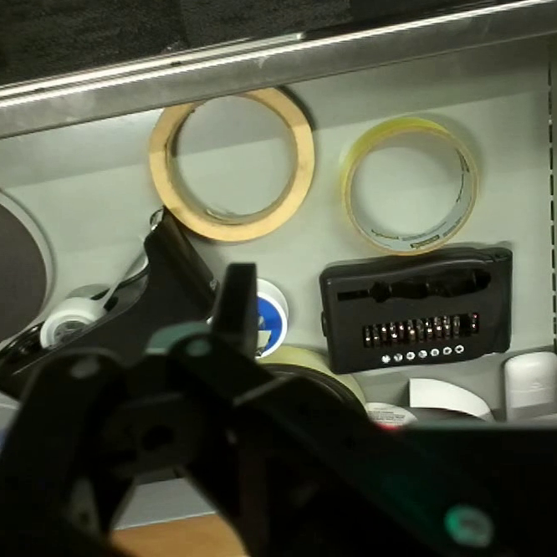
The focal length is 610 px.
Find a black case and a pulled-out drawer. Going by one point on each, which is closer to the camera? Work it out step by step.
Black case: at (418, 309), depth ≈ 42.5 cm
Pulled-out drawer: at (405, 53), depth ≈ 30.9 cm
Comparison: 30.9 < 42.5
Closer to the camera: pulled-out drawer
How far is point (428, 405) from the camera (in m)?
0.457
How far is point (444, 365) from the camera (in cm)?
46.2
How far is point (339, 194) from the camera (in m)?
0.401
